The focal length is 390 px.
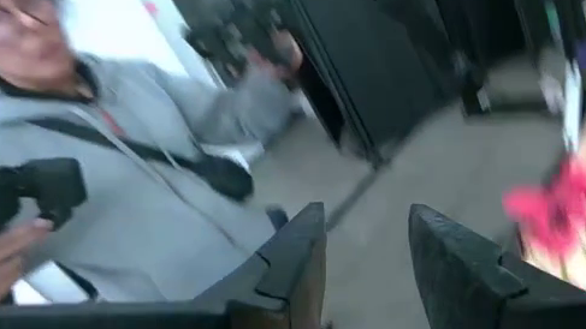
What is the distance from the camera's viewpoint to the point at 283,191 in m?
3.033

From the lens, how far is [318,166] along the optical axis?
309.1cm

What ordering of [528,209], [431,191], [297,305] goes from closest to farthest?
[297,305]
[528,209]
[431,191]

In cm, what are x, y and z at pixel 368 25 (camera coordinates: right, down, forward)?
(47.6, -86.9, 237.5)

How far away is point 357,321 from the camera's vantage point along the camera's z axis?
5.487 feet

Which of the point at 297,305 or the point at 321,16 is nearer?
the point at 297,305

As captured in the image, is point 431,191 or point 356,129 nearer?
point 431,191

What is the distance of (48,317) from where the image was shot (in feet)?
0.126

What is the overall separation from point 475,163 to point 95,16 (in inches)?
107.44

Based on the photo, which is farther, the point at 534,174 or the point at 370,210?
the point at 370,210

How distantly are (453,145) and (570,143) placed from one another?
1761 mm

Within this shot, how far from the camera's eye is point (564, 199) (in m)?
0.597

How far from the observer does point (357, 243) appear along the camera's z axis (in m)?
2.083

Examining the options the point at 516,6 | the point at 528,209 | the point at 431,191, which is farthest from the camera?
the point at 516,6

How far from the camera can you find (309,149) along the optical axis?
3.444 meters

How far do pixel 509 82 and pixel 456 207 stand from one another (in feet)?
4.077

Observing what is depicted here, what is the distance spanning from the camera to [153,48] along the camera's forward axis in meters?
3.119

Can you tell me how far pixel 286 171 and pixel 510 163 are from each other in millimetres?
1796

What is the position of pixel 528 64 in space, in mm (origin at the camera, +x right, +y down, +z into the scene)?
(1717, -731, 2642)

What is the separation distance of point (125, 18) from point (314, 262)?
3335mm

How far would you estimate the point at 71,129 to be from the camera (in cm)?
66.0

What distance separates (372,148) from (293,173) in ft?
2.563

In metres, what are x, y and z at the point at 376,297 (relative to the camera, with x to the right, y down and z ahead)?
(0.371, 0.589, 1.722)
